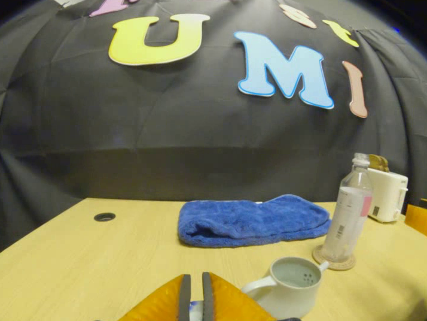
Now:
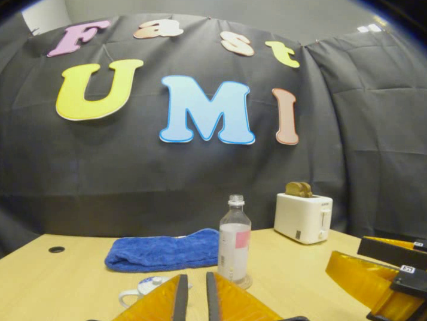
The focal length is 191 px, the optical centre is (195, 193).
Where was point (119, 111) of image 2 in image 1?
[191, 57]
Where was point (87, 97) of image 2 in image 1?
[148, 44]
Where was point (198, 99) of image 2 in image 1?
[276, 56]
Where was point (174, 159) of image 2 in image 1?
[253, 113]
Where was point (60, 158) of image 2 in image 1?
[114, 106]
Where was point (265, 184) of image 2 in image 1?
[338, 155]
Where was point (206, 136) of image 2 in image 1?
[288, 93]
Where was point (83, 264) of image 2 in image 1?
[145, 236]
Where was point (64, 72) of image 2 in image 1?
[115, 25]
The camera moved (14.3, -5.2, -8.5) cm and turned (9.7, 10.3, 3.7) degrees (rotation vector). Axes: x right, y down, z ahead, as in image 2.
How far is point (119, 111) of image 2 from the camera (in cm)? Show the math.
Same point in image 1: (191, 57)
Lens distortion: too large to triangulate
Estimated depth ≈ 61.9 cm
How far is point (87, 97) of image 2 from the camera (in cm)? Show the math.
Same point in image 1: (148, 44)
Lens distortion: too large to triangulate
Estimated depth ≈ 57.2 cm
